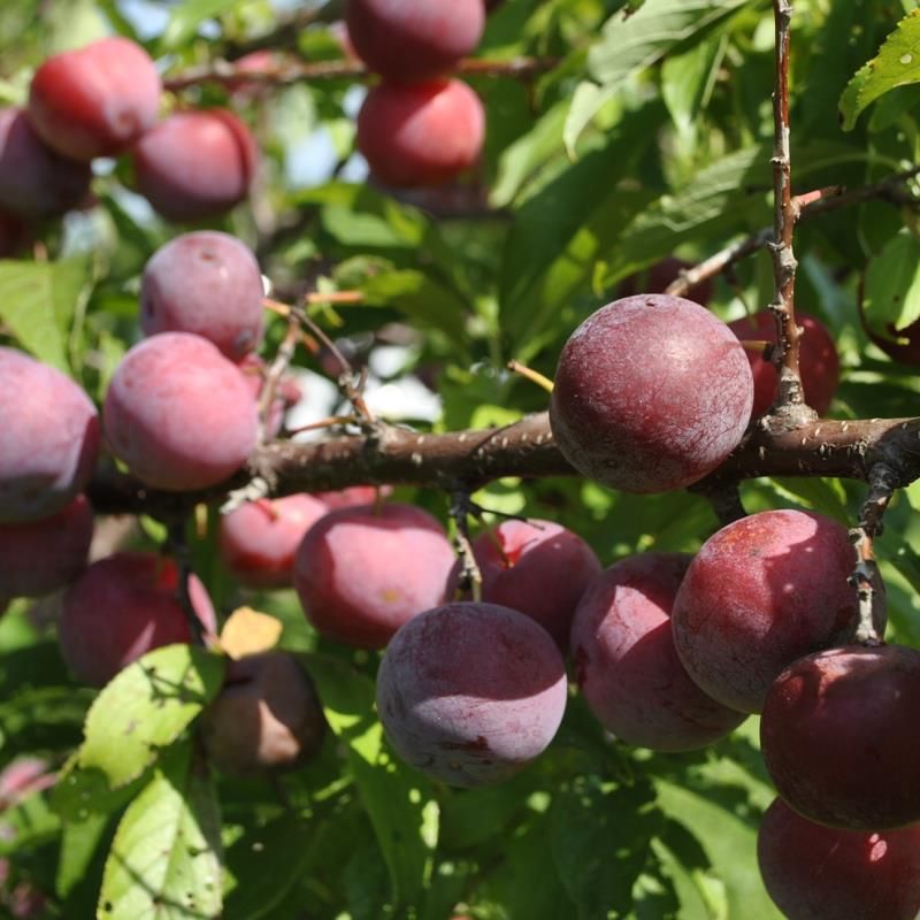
(1) What's the grasp width for the plum located at [651, 393]? Use cm. Number only.
Solution: 4.0
(2) Could you tell me the width of the yellowing leaf located at [250, 633]? Use cm. Number only.
Solution: 1.7
(3) Can u tell how long the thin twig located at [866, 558] is
Use cm. Number only.
Solution: 3.3
(4) What depth does the camera see the yellowing leaf located at [250, 633] at? Use cm. Number only.
Solution: 49.5
(5) How do the shaded leaf located at [147, 710] and the plum located at [651, 393] compare, which is closer to the camera?
Solution: plum
(6) Can you tell me whether the green leaf located at [380, 779] or the thin twig located at [866, 558] is closer to the camera?
Solution: thin twig
